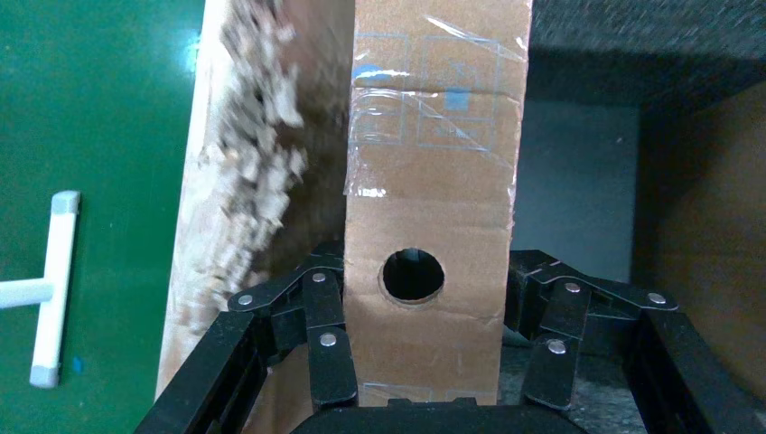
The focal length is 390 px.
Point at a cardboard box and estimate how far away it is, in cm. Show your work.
Pixel: (440, 49)
Opposite edges: (348, 197), (512, 206)
Span in the image = √((512 - 348)² + (206 - 197)²) = 164 px
Real span ≈ 5.1 cm
Distance = focal length × real span / span in the image = 390 × 5.1 / 164 = 12.1 cm
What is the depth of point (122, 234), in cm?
35.6
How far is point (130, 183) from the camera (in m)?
0.353
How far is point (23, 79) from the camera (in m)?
0.358
